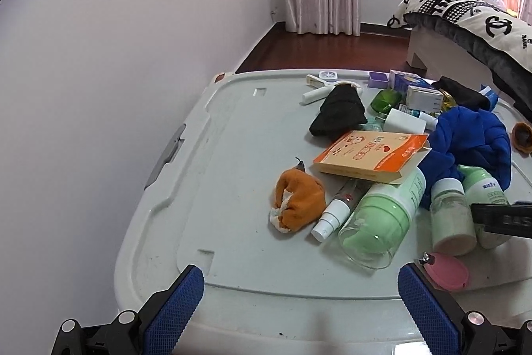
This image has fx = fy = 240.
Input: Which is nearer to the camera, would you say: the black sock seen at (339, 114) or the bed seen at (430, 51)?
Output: The black sock.
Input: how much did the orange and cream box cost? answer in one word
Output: unknown
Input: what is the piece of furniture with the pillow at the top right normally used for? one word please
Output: sleeping
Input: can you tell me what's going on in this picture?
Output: a pale plastic tabletop in a room holds a pile of bottles, boxes and crumpled cloths, with two dark gripper fingers showing at the bottom edge.
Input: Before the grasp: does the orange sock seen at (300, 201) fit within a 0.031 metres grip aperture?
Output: No.
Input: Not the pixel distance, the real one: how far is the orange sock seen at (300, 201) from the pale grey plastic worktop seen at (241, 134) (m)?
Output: ~0.156 metres.
